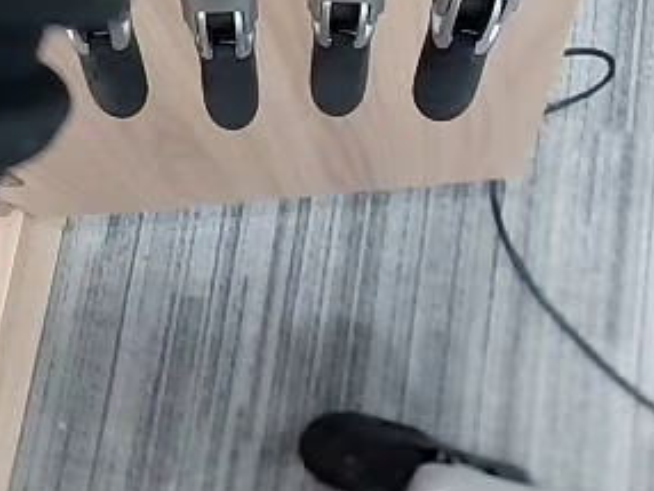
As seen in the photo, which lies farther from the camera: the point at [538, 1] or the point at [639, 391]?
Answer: The point at [639, 391] sits farther back.
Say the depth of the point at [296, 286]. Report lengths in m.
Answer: Looks like 0.654 meters.
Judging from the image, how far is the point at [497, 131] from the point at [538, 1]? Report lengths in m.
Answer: 0.150 meters
